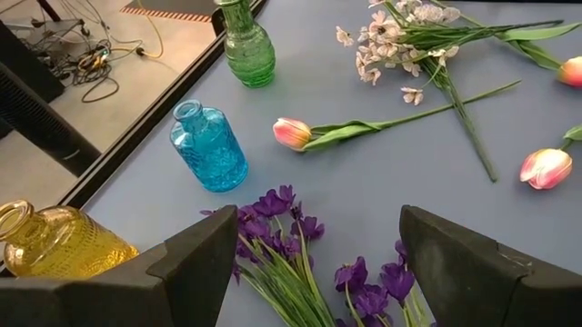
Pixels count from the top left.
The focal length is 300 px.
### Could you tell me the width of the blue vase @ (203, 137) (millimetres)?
58 millimetres

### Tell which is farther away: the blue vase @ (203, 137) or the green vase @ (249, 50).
The green vase

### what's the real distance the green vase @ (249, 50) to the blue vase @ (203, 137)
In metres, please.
0.186 metres

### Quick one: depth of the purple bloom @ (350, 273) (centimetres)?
23.4 centimetres

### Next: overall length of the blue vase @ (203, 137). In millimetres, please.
112 millimetres

